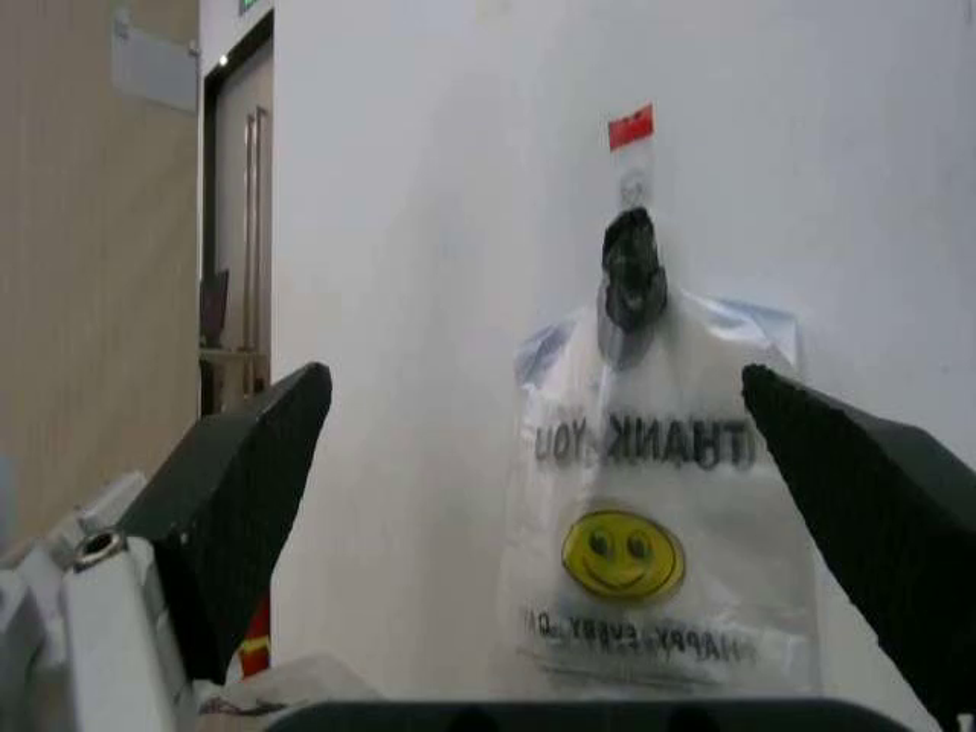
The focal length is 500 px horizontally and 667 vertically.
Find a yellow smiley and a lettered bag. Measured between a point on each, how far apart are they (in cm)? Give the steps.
Yellow smiley: at (626, 557), depth: about 46.2 cm
Lettered bag: at (659, 560), depth: about 46.1 cm
Offset across the image: about 3.1 cm
Depth offset = 46.2 - 46.1 = 0.1 cm
Distance = sqrt(offset across the image^2 + depth offset^2) = sqrt(3.1^2 + 0.1^2) = 3.1 cm
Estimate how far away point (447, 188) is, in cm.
70.9
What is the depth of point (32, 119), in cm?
169.6
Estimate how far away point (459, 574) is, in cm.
67.5
